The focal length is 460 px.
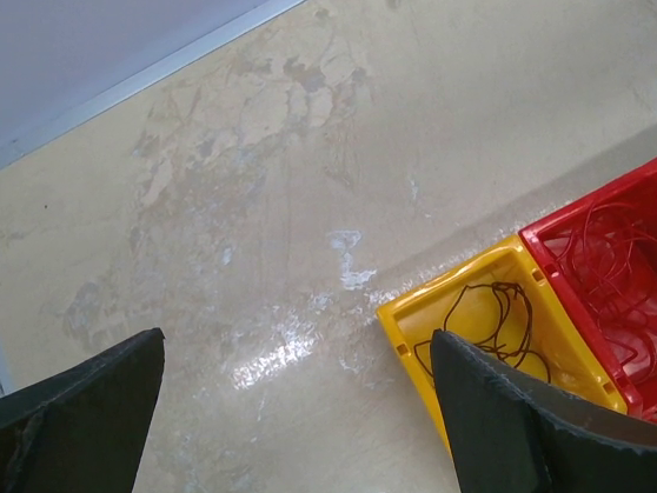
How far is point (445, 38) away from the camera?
0.461 metres

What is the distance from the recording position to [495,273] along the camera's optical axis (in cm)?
37.2

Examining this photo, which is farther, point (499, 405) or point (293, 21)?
point (293, 21)

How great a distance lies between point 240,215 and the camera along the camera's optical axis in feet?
1.463

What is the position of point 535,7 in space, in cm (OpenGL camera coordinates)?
(20.3, 23.4, -45.7)

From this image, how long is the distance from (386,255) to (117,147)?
299 mm

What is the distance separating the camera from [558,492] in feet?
0.229

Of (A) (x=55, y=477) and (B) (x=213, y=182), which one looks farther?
(B) (x=213, y=182)

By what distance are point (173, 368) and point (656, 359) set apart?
16.59 inches

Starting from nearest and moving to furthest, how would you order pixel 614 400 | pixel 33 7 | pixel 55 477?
1. pixel 55 477
2. pixel 614 400
3. pixel 33 7

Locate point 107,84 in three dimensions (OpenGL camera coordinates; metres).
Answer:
(-0.236, 0.173, -0.488)

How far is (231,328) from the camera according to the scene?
42.5 centimetres

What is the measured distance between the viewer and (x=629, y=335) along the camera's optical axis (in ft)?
1.269

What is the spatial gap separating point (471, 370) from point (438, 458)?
32.2 cm

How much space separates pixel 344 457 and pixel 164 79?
16.38 inches

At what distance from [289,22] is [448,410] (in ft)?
1.503

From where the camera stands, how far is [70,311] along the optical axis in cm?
44.4

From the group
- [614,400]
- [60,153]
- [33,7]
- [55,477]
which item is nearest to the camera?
[55,477]

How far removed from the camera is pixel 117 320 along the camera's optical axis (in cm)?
43.7

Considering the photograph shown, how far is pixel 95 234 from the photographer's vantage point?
0.457 meters

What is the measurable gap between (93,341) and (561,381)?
1.387ft

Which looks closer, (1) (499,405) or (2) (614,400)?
(1) (499,405)

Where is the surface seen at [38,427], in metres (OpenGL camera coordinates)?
(-0.051, -0.032, -0.078)
